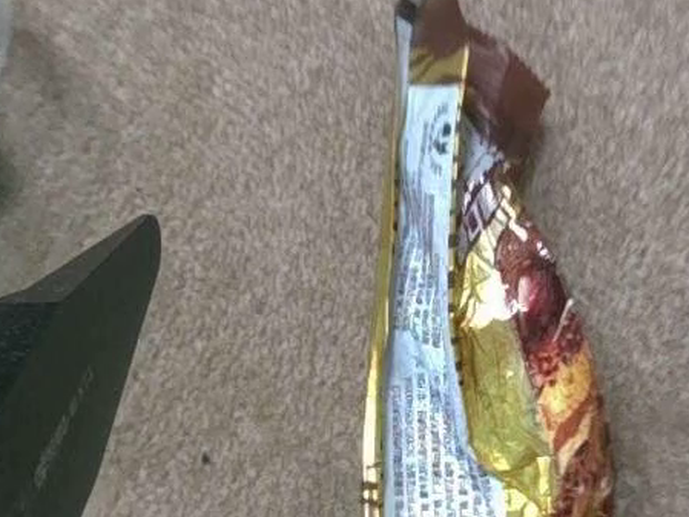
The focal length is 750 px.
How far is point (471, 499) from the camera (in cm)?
19.7
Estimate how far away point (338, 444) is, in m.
0.220
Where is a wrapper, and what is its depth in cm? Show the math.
Location: (482, 402)
Opposite edges: (368, 351), (591, 356)
Apparent size = sqrt((591 - 368)**2 + (356 - 351)**2) = 223 px
Real size ~ 6.2 cm
Depth = focal length * real size / apparent size = 750 * 6.2 / 223 = 20.9 cm
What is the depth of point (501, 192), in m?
0.197
